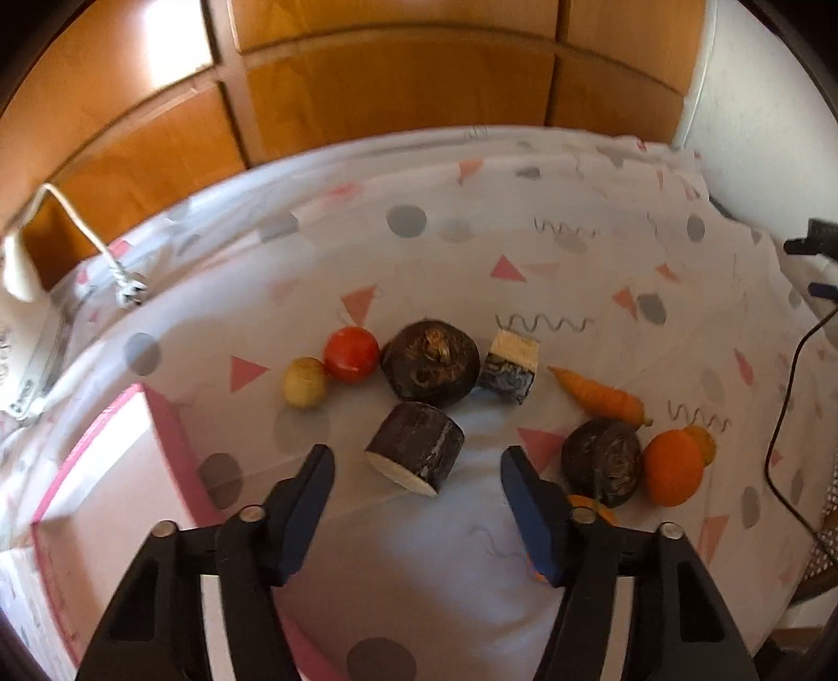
Suppose this photo were printed on window glass so it reads correctly from indoors. Seen from outdoors, is the carrot seen at (601, 401) to the left or right of the red tomato seen at (350, 355)?
=> left
Taking error as where the robot ended minus where it should be, in image x increasing rightward: if it should be at the small yellow fruit seen at (304, 381) but ended at the carrot seen at (601, 401), is the error positive or negative?
=> positive
